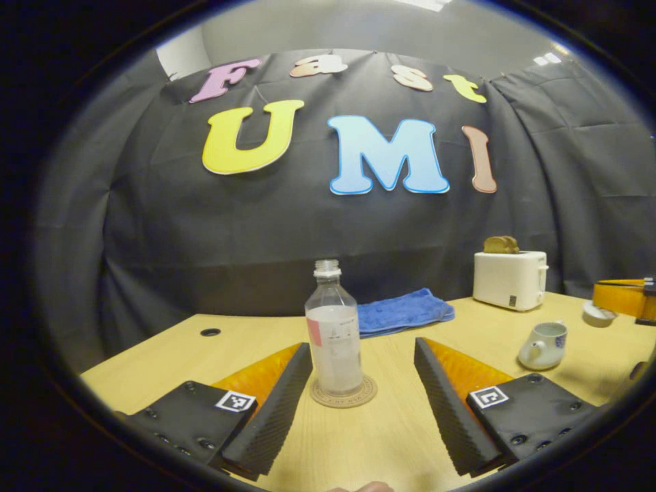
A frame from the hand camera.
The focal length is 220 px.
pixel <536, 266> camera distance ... 35.7 cm
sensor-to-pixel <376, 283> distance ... 61.9 cm
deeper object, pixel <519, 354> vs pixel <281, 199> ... pixel <281, 199>
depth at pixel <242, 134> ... 63.6 cm
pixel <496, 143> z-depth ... 63.2 cm
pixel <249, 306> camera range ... 62.6 cm
